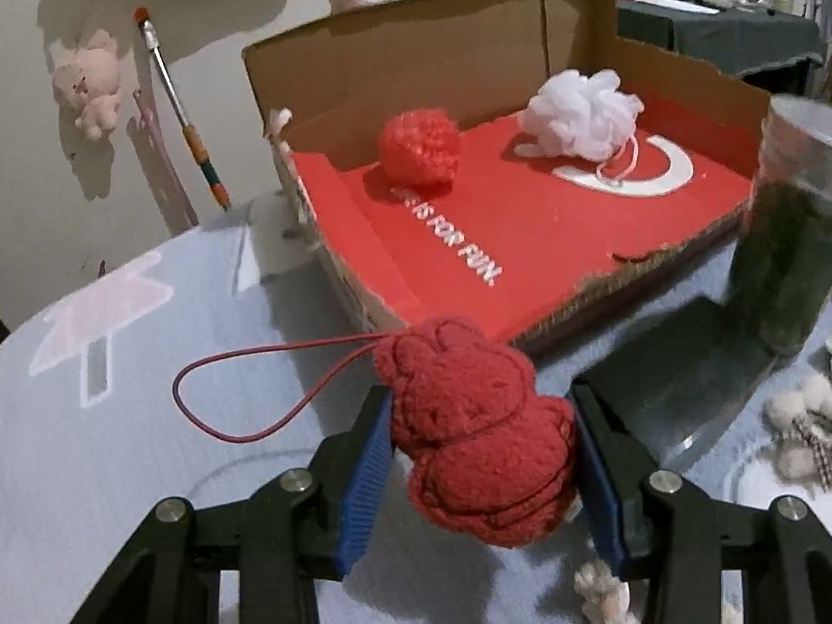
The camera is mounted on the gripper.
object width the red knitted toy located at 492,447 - 4.3 cm
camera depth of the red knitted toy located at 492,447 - 9.4 cm
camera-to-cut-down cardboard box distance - 27.0 cm
